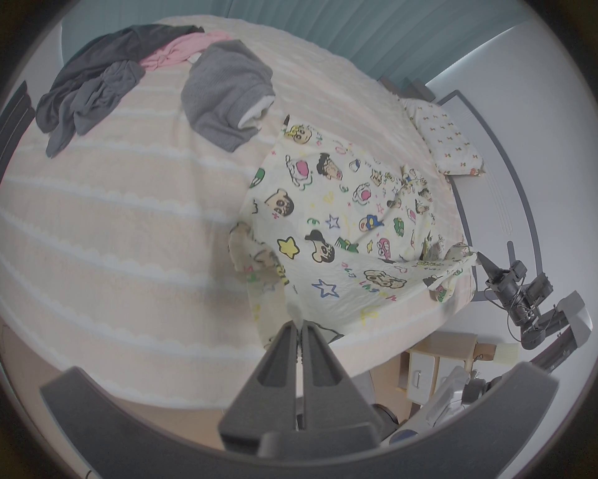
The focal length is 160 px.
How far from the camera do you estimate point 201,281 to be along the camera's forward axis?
0.154 metres

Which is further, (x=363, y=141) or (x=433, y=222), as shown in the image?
(x=433, y=222)

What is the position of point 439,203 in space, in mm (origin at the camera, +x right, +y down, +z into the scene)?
(586, -148, 527)

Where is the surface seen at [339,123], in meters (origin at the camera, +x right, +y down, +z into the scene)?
(0.102, -0.285, 0.338)

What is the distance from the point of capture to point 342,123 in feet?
1.132

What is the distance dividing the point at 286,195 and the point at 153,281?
19.3 cm

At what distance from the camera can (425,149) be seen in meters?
0.660

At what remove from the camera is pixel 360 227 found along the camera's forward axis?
27.4cm

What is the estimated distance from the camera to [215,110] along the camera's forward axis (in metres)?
0.170

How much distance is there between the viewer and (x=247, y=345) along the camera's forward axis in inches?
6.11

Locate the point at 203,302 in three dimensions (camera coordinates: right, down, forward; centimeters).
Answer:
(-10.0, 6.6, 14.9)

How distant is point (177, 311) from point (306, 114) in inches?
15.94

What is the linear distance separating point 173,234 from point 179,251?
0.021 meters

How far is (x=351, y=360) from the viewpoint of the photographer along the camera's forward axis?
21.0 cm

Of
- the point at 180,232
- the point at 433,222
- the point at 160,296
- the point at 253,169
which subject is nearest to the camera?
the point at 160,296

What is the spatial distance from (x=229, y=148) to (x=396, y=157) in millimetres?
487

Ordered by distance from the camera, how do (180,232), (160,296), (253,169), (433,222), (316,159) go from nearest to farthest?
(160,296), (180,232), (253,169), (316,159), (433,222)

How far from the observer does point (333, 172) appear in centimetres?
26.9

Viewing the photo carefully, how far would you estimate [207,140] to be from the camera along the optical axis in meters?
0.194

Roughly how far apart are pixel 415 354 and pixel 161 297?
1.179m

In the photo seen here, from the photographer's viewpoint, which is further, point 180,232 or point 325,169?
point 325,169

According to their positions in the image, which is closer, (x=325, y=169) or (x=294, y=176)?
(x=294, y=176)

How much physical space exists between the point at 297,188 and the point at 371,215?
15.6cm
